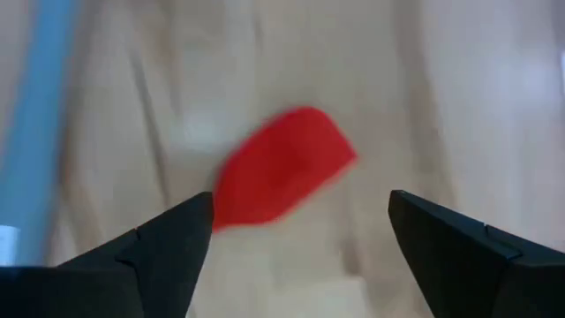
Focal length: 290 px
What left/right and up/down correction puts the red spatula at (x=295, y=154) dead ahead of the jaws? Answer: left by 0.4 cm, then up by 1.0 cm
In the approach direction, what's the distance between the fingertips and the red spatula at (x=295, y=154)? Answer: 2.9 cm
